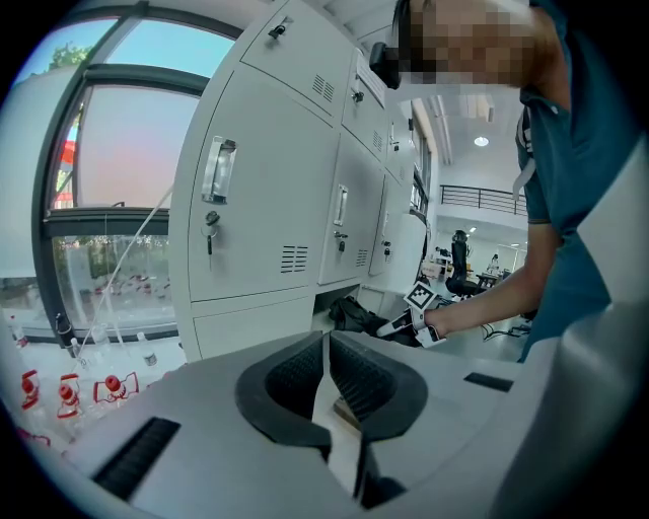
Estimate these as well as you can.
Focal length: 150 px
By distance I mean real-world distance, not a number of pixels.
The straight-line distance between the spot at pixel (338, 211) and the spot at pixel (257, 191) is 22.9 cm.
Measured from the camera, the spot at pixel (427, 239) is 237.6 cm away.
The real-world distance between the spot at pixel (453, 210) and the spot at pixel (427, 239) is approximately 456.3 cm.
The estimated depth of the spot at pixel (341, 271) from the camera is 48.6 cm.
